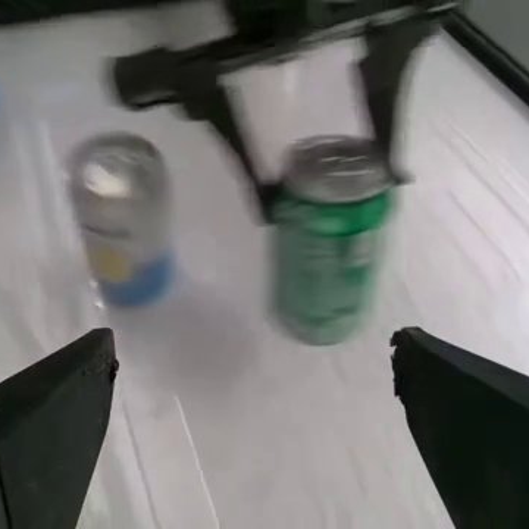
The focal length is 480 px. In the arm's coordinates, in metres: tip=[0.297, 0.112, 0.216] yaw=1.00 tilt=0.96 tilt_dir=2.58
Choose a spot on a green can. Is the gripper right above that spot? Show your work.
Green can: pixel (332, 204)
Going straight down, the gripper lands at: (231, 502)
Error right in the picture ≈ 0.046 m
Error up in the picture ≈ 0.107 m
Picture right, in the arm's axes = (cos(yaw), sin(yaw)) = (cos(1.00), sin(1.00)) = (0.540, 0.841)
Picture up, in the arm's axes = (-sin(yaw), cos(yaw)) = (-0.841, 0.540)
Move = error right × picture right + error up × picture up = 0.046 × (0.540, 0.841) + 0.107 × (-0.841, 0.540) = (-0.065, 0.096) m
Goal = tip + move = (0.297, 0.112) + (-0.065, 0.096) = (0.232, 0.208) m
Distance to move = √((-0.065)² + 0.096²) = 0.116 m
Lined up (within 0.02 m)? 0.116 ≥ 0.02, so no
